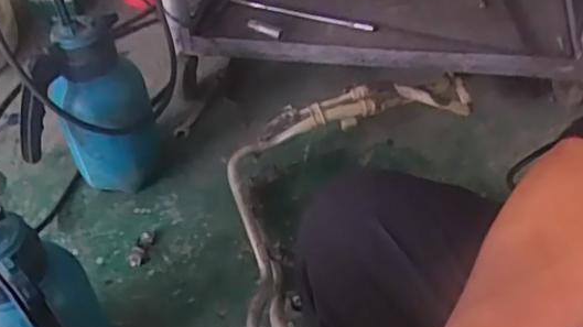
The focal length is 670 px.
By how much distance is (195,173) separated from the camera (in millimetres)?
1062

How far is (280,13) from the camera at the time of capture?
1.090m

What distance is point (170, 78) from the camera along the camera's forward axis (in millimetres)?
1202

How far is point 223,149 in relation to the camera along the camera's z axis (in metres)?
1.105

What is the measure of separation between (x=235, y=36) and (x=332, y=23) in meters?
0.162

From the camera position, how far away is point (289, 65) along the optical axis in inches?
43.60

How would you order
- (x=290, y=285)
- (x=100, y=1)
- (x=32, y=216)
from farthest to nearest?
(x=100, y=1) → (x=32, y=216) → (x=290, y=285)

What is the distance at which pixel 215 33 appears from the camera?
1088mm

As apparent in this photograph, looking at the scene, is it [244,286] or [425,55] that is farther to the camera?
[425,55]

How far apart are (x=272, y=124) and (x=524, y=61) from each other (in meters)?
0.400

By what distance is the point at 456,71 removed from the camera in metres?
1.078

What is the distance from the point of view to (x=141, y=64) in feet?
4.199

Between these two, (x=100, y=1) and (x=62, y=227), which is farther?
(x=100, y=1)

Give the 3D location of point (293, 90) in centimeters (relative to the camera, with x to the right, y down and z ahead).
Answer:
(0.4, -12.7, 114.8)

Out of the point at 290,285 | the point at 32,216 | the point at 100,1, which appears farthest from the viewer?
the point at 100,1

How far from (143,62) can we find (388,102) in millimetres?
521

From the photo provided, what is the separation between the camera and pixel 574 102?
107.9cm

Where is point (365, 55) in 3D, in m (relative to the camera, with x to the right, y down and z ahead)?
(0.122, -0.180, 1.096)

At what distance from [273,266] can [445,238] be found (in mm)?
519

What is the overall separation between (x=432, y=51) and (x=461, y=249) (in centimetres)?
71.9

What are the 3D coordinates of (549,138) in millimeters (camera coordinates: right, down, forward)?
(414, -42, 1073)

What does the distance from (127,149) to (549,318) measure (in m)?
0.737
